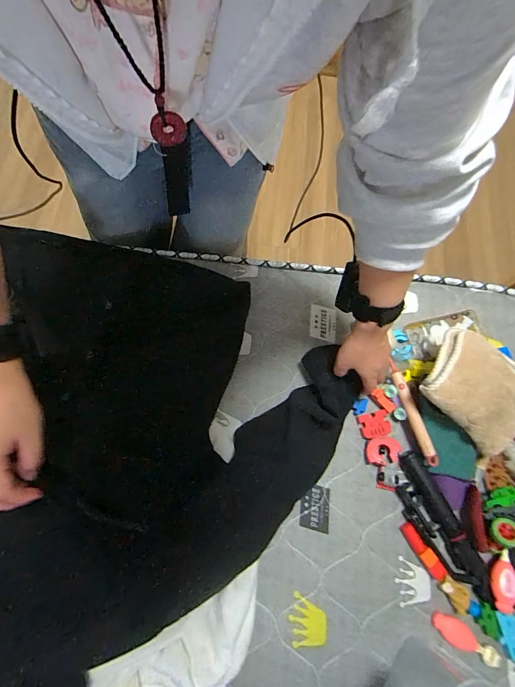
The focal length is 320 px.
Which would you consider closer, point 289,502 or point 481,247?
point 289,502

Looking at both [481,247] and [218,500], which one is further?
[481,247]

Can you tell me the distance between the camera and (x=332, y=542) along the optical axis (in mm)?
510

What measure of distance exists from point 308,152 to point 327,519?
4.154ft

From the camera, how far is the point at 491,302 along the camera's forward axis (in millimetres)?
641

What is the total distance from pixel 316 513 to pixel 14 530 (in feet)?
1.381

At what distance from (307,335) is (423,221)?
0.340m

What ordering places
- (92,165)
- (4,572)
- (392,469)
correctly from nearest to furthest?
(4,572) < (92,165) < (392,469)

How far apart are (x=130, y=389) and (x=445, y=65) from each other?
22.29 inches

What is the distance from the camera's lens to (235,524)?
481 mm

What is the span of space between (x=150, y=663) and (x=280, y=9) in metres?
0.643

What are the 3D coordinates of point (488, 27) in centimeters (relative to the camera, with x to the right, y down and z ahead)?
(11.8, -16.2, 16.6)

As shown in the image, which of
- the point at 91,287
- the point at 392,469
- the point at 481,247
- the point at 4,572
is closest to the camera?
the point at 4,572

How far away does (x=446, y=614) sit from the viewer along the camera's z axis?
47.6cm

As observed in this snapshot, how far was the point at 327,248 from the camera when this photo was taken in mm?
1193

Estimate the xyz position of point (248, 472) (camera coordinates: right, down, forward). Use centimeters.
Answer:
(-1.4, 20.7, 52.1)

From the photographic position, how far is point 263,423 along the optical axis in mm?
553

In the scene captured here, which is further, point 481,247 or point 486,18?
point 481,247

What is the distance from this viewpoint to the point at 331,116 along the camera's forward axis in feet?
3.930

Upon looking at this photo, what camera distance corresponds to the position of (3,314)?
324 millimetres

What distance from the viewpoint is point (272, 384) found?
58.1 centimetres

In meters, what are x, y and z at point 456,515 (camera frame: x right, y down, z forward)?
(0.310, 0.268, 0.506)

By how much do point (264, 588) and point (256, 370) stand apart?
0.334 meters
